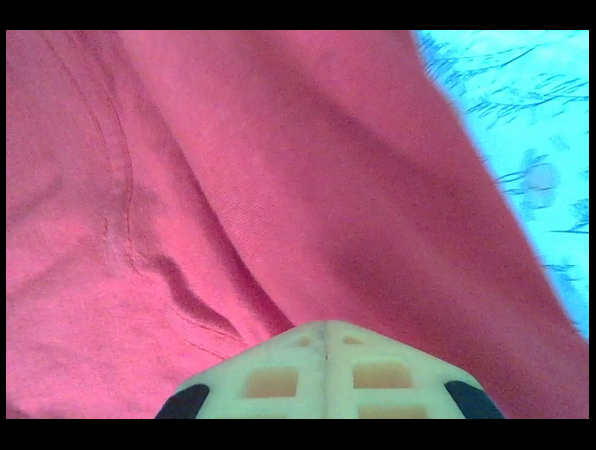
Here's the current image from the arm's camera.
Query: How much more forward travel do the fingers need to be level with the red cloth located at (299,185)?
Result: Still 5.2 cm.
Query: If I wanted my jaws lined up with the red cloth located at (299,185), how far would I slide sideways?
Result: Looks like 0.8 cm left.
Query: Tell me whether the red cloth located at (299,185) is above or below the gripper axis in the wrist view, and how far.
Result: Offset is 1.8 cm up.
